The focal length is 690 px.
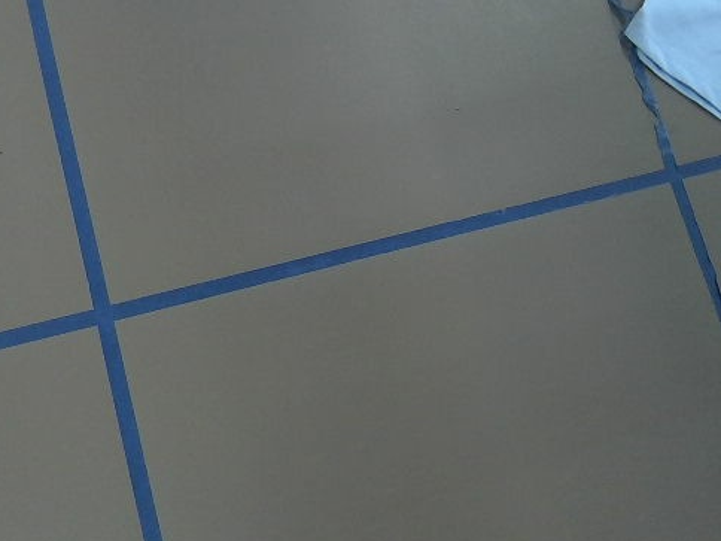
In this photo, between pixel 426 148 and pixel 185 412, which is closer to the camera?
pixel 185 412

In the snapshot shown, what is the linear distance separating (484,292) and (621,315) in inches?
3.82

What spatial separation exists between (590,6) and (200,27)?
0.933 feet

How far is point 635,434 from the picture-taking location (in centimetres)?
47.2

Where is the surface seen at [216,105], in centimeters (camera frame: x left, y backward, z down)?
(9.4, -44.6, -10.9)

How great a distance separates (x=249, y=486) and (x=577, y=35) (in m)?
0.385

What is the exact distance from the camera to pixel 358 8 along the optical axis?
47.6 cm

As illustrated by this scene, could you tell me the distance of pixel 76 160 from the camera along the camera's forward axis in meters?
0.423

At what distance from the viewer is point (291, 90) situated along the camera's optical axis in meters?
0.458

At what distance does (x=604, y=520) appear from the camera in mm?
459

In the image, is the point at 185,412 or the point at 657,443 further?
the point at 657,443

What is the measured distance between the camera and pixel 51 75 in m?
0.427

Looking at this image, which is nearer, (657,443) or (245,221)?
(245,221)

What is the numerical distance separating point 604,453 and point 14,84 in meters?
0.447

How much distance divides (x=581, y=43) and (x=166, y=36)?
0.968ft

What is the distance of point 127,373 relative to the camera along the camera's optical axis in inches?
16.24

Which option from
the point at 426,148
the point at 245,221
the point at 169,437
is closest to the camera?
the point at 169,437

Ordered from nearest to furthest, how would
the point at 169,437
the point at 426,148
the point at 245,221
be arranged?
the point at 169,437 → the point at 245,221 → the point at 426,148

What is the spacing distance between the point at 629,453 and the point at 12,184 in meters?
0.430

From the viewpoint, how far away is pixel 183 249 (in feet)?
1.409

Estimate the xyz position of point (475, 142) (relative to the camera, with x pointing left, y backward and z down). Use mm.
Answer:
(-79, -479, -88)

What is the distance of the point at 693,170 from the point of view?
0.510 metres

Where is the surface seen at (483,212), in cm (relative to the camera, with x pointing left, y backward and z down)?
(-8.3, -47.3, -3.9)
